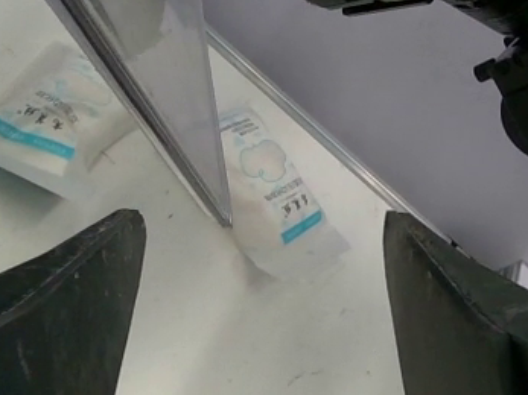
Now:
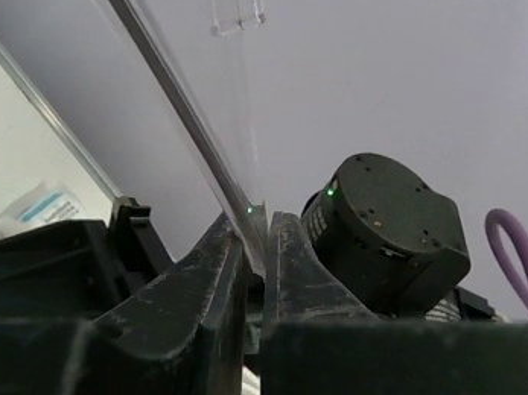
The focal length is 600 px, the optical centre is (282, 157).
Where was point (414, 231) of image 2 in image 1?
moved
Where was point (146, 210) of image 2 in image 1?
moved
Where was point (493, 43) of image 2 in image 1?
out of view
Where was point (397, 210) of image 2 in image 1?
moved
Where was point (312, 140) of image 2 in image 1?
out of view
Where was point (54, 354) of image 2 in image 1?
on the gripper
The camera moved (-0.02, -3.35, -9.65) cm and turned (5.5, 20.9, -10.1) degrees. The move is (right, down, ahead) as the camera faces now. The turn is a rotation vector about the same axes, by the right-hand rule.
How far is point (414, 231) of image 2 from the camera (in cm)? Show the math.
Match in image 1: it moved, so can't triangulate
Estimated depth ≈ 25.2 cm
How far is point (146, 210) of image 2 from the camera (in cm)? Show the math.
Match in image 1: it moved, so can't triangulate
Estimated depth ≈ 28.6 cm
